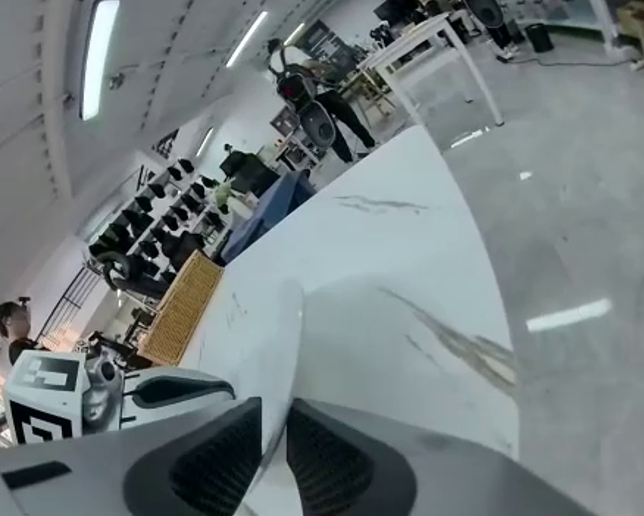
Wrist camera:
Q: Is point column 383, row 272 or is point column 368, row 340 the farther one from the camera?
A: point column 383, row 272
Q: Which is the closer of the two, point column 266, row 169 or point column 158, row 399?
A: point column 158, row 399
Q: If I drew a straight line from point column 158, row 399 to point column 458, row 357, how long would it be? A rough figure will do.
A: about 247 mm
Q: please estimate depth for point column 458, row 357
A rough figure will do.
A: about 98 mm
